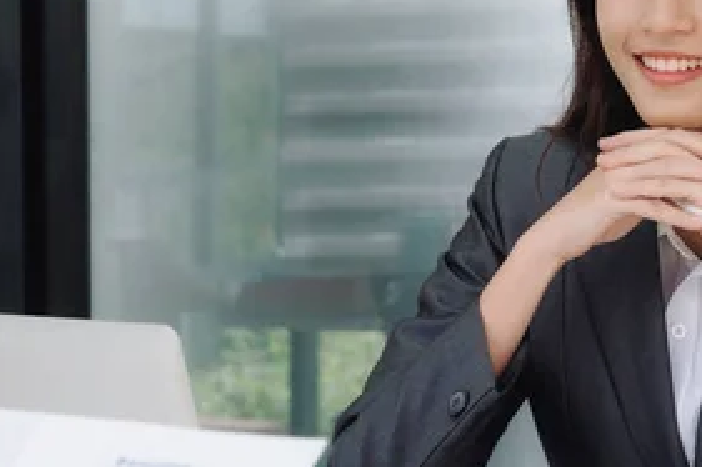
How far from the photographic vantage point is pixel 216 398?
3251 mm

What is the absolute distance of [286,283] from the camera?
10.5 ft

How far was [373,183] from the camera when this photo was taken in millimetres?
3116

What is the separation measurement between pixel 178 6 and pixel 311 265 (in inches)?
20.9

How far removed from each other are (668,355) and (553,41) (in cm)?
122

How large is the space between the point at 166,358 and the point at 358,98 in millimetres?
1782

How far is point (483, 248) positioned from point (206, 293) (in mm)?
1318

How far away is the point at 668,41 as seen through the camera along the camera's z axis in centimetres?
191

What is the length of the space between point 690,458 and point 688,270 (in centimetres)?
21

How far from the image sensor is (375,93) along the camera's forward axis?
123 inches

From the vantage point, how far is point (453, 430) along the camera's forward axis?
1.73 metres

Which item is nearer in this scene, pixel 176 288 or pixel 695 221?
pixel 695 221

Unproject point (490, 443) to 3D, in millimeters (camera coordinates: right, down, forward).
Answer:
(139, 208, 1807)

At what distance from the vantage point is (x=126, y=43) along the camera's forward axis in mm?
3324

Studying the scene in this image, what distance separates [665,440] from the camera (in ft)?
6.03

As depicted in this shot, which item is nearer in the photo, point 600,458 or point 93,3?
point 600,458

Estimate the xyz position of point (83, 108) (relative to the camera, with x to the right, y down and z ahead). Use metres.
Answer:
(-0.49, -0.23, 3.34)

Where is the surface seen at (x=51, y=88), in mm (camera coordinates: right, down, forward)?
(-543, -262, 3315)

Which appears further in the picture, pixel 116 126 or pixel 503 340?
pixel 116 126

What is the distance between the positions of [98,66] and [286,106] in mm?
388
